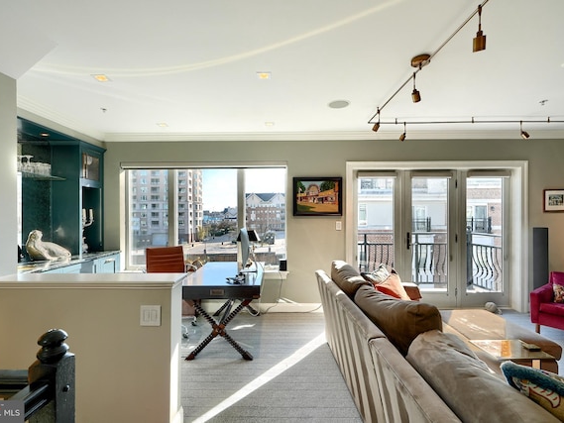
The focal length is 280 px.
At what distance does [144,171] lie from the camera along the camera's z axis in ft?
14.1

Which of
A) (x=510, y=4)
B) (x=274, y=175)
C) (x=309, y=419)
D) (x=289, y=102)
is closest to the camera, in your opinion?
(x=510, y=4)

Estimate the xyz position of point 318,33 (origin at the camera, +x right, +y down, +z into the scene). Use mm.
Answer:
(239, -1173, 1876)

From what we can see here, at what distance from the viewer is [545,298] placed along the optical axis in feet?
10.9

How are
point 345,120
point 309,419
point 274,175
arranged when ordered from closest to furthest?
1. point 309,419
2. point 345,120
3. point 274,175

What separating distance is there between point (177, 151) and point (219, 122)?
0.93m

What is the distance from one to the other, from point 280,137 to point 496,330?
10.6 feet

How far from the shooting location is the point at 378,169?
13.9ft

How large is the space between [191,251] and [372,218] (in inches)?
111

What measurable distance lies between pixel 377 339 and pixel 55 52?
2.83 metres

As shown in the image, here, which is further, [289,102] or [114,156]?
[114,156]

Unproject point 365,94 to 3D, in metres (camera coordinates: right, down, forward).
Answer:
(0.82, -1.15, 2.83)

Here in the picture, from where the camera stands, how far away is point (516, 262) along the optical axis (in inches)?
167

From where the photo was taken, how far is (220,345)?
303cm

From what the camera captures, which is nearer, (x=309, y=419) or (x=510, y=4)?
(x=510, y=4)

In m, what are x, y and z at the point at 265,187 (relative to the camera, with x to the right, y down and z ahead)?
(-0.26, -0.37, 4.35)

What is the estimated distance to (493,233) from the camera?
4369 millimetres

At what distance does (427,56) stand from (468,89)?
0.93m

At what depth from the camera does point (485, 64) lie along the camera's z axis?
2320 mm

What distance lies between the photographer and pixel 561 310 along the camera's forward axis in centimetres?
315

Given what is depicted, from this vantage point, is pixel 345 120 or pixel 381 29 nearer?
pixel 381 29

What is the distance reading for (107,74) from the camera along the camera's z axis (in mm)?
2343

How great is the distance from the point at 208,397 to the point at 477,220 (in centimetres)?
433
